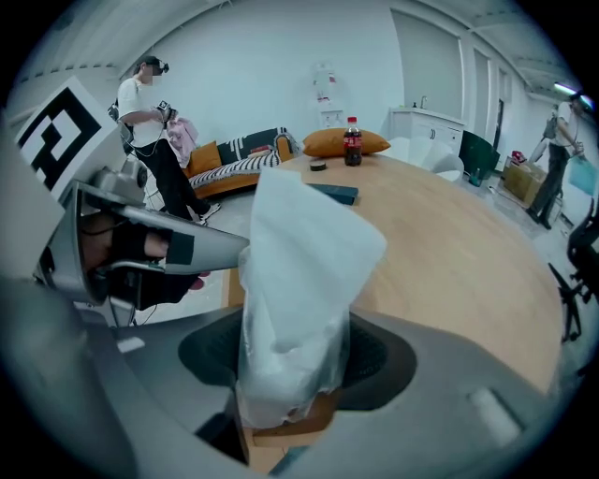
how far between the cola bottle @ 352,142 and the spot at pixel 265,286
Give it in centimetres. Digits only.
48.1
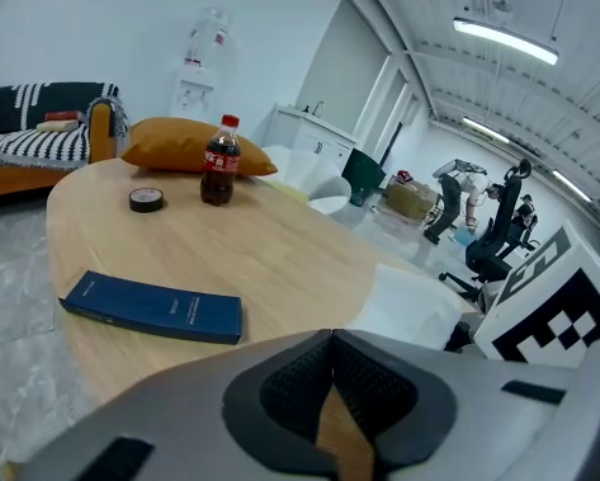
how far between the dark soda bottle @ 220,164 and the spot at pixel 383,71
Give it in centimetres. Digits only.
370.4
